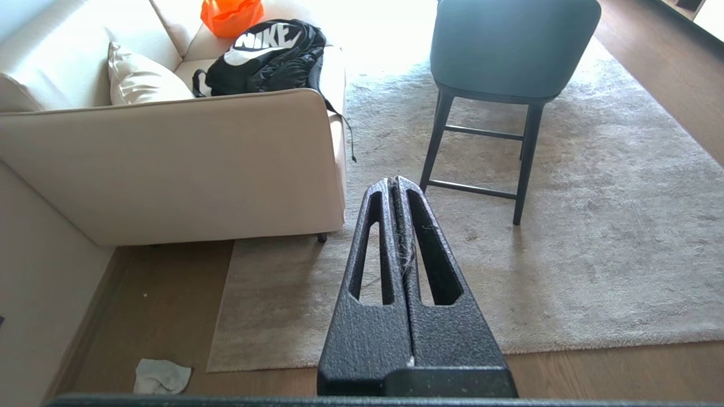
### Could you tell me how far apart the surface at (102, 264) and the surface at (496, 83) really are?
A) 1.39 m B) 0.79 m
A

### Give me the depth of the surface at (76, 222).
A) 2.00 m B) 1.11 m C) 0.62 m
B

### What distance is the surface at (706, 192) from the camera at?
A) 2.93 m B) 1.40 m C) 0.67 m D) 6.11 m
B

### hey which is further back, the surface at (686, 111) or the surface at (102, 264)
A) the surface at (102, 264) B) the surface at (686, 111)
B

